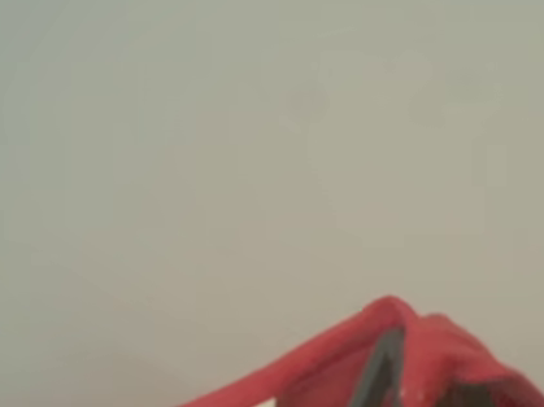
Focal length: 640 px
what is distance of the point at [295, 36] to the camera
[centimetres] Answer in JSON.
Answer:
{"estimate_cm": 30}
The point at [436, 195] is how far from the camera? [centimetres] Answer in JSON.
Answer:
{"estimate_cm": 27}
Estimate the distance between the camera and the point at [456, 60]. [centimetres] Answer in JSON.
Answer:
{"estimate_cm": 27}
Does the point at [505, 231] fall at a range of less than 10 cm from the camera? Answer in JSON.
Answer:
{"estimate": false}
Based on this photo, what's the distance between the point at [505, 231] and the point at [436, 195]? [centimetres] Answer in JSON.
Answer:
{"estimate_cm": 3}
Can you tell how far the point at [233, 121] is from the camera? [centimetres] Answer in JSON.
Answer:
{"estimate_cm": 31}
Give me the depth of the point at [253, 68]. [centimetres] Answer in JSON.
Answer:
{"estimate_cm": 31}
